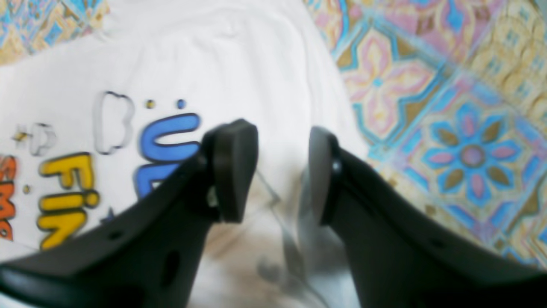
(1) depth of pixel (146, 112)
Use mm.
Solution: Estimated at 233 mm.
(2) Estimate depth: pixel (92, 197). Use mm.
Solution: I'd estimate 235 mm.
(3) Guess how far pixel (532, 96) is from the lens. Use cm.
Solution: 17.2 cm or so.
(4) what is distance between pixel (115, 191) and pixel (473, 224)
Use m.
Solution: I get 0.312 m.
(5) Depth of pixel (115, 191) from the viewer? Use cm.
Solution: Approximately 23.1 cm.
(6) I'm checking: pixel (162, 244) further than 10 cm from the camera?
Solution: no
